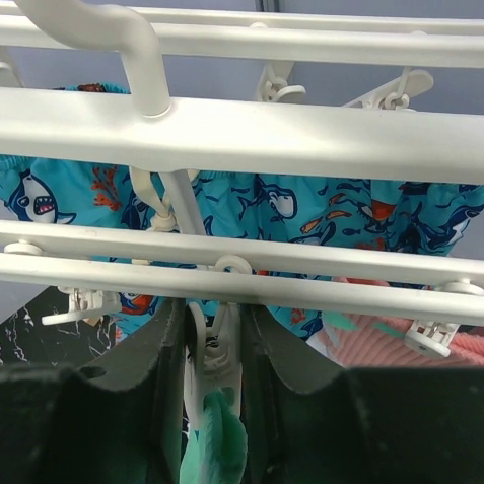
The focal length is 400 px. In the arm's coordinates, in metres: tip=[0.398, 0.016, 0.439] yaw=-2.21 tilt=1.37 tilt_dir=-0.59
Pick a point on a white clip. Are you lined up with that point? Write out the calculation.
White clip: at (430, 339)
Where the gripper would land if lowered vertically: (214, 299)
Gap right in the image ~ 0.074 m
Gap up in the image ~ -0.017 m
Image right, in the arm's axes = (cos(yaw), sin(yaw)) = (cos(-2.21), sin(-2.21)) = (-0.597, -0.803)
Image up, in the arm's axes = (-sin(yaw), cos(yaw)) = (0.803, -0.597)
Move = gap right * image right + gap up * image up = 0.074 * (-0.597, -0.803) + (-0.017) * (0.803, -0.597) = (-0.058, -0.049) m
Goal = tip + move = (0.398, 0.016) + (-0.058, -0.049) = (0.340, -0.033) m
Length of the move = sqrt((-0.058)**2 + (-0.049)**2) = 0.076 m
Lined up (within 0.02 m)? 0.076 >= 0.02, so no
